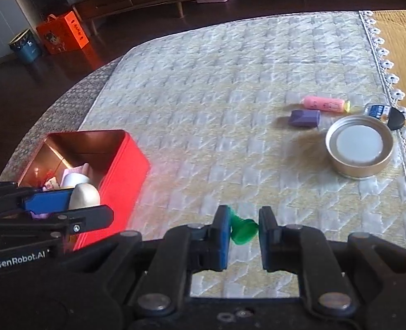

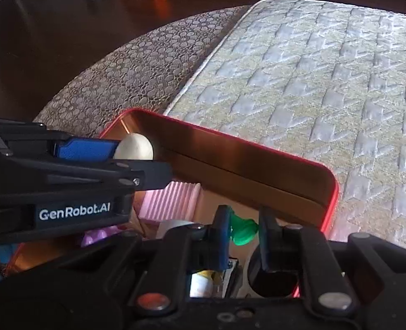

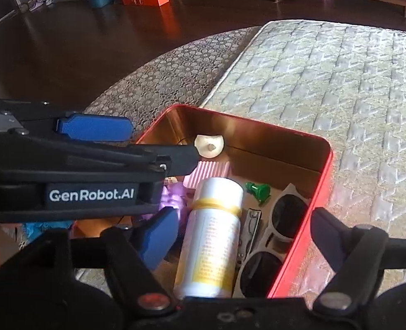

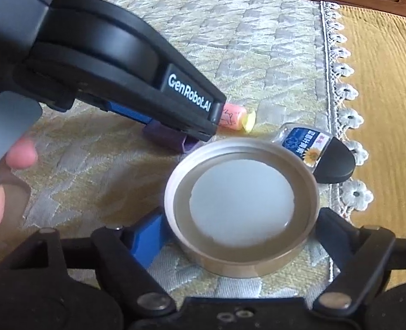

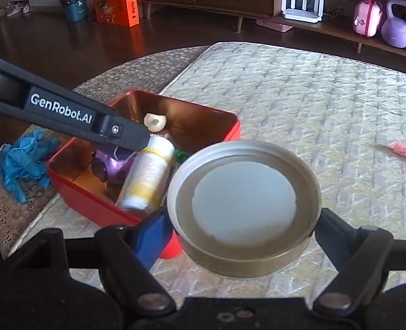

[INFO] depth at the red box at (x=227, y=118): 37.9 cm
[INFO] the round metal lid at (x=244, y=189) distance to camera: 13.9 cm
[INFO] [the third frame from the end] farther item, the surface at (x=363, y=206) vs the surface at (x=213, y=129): the surface at (x=213, y=129)
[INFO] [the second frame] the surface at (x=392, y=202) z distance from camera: 21.1 cm
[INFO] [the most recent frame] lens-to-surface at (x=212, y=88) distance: 53.3 cm
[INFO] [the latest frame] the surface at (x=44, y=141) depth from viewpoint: 48.3 cm
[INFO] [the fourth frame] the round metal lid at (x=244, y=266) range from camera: 11.3 cm
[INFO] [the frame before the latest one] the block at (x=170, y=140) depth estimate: 19.4 cm
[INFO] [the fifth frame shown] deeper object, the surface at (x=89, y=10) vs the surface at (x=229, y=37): the surface at (x=89, y=10)
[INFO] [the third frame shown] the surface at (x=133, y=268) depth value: 7.3 cm
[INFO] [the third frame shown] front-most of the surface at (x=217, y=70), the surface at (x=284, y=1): the surface at (x=217, y=70)
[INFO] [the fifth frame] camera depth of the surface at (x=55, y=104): 11.0 cm
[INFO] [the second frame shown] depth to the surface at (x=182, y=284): 6.6 cm
